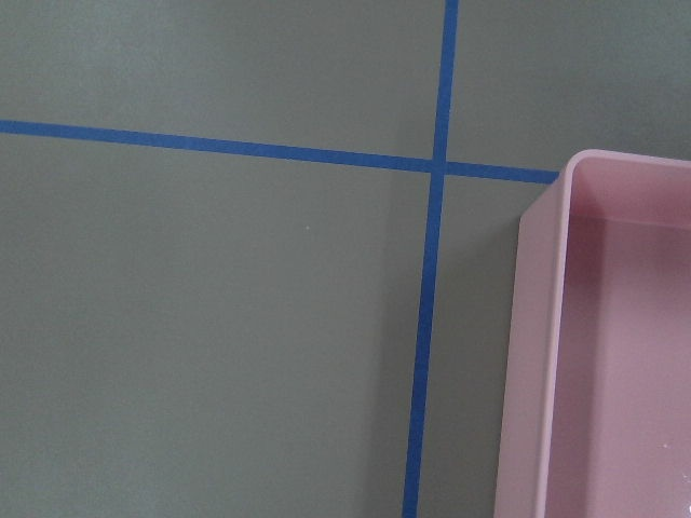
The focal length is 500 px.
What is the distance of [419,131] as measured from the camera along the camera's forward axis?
37.8 cm

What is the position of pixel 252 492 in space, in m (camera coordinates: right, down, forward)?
(-0.065, 0.161, 0.350)

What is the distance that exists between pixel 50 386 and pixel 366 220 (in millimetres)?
258

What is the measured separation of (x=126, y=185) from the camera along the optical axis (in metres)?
0.38

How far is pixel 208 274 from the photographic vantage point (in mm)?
368

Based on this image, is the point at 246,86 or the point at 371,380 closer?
the point at 371,380

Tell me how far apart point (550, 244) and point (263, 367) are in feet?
0.68

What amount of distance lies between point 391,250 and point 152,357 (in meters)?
0.19

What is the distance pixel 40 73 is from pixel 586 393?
1.549 feet

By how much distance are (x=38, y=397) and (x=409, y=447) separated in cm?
26.8

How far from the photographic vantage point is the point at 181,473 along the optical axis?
0.35 metres

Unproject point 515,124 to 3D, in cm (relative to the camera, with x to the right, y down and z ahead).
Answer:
(12.7, -10.3, 37.7)

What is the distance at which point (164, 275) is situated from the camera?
0.37 meters

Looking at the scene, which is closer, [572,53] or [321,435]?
[321,435]

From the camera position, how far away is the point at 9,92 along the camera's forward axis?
1.266 ft

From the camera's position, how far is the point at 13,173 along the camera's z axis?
1.242 ft

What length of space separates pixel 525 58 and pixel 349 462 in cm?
32.6

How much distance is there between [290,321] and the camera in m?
0.36

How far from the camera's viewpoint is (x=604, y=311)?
359 millimetres

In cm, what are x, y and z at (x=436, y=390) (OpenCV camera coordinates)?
(6.4, 9.1, 35.6)
